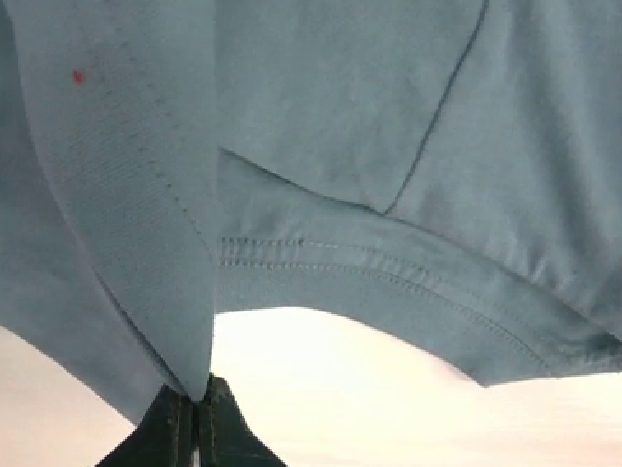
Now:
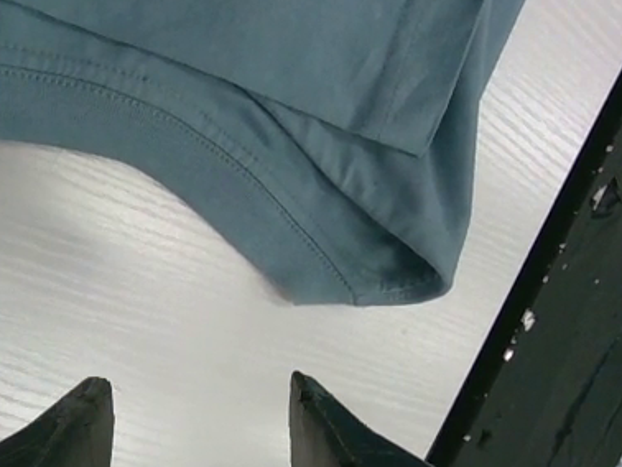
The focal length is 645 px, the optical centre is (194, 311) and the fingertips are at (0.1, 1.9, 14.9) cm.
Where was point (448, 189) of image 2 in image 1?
out of view
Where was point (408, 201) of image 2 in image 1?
[615, 291]
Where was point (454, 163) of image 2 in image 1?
out of view
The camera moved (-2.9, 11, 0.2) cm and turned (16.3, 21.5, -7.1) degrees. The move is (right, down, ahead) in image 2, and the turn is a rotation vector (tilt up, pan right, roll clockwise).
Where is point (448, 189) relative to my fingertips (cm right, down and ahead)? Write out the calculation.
Match in image 1: out of view, so can't triangulate
Depth by eye ~ 23.6 cm
Right of the camera = (x - centre x) * depth / focal length = (448 - 194) * 23.6 / 645 = 9.3 cm
Down from the camera = (y - centre y) * depth / focal length = (189 - 311) * 23.6 / 645 = -4.5 cm
Offset = (right, down, depth) - fingertips = (9.3, -4.5, 23.6) - (0.1, 1.9, 14.9) = (9.2, -6.4, 8.7) cm
Between the fingers? no
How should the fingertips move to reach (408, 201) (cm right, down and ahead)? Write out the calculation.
Match in image 1: (615, 291)
Lens distortion: small
Corrected for the turn = (615, 291) rotated by (-16.3, -21.5, 7.1) degrees = (324, 502)
Parallax in y = 502 - 201 = 301 px
Pixels from centre = 502 - 311 = 191 px
Depth = (focal length * move down - pixels from centre * move ahead) / parallax = (645 * 11 - 191 * 0.2) / 301 = (7095 - 38.2) / 301 = 7056.8 / 301 = 23.4 cm
Right of the camera = (x - centre x) * depth / focal length = (408 - 194) * 23.4 / 645 = 7.8 cm
Down from the camera = (y - centre y) * depth / focal length = (201 - 311) * 23.4 / 645 = -4.0 cm
Offset = (right, down, depth) - fingertips = (7.8, -4.0, 23.4) - (0.1, 1.9, 14.9) = (7.7, -5.9, 8.5) cm
Between the fingers? no
